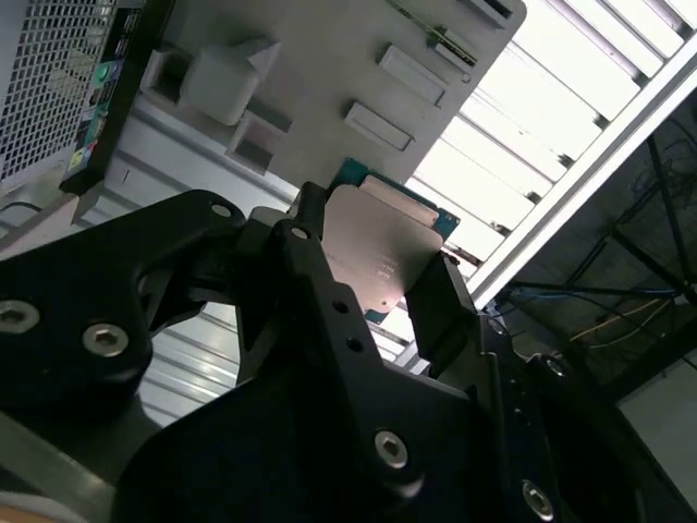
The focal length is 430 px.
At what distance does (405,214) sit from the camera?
140 mm

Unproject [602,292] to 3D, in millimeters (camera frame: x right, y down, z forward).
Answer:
(733, 95, 1225)

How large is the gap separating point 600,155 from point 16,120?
0.415 m

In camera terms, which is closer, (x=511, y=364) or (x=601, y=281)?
(x=511, y=364)

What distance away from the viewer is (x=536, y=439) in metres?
0.078

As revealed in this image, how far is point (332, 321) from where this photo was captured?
80mm

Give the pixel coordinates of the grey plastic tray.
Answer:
(328, 65)

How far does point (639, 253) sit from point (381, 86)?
129.4cm

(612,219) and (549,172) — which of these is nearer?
(549,172)

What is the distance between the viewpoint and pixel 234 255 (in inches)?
3.99

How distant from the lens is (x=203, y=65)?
0.634 ft

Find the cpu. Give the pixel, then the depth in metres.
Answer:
(381,256), 0.147 metres

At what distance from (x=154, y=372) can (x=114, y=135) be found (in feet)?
0.885

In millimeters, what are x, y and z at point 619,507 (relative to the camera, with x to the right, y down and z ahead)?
(52, 47, 81)

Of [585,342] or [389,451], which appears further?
[585,342]

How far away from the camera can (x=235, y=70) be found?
19.6 centimetres

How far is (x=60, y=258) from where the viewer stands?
7.0 centimetres

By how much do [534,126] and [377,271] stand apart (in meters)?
0.276

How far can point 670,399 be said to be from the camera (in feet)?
3.830
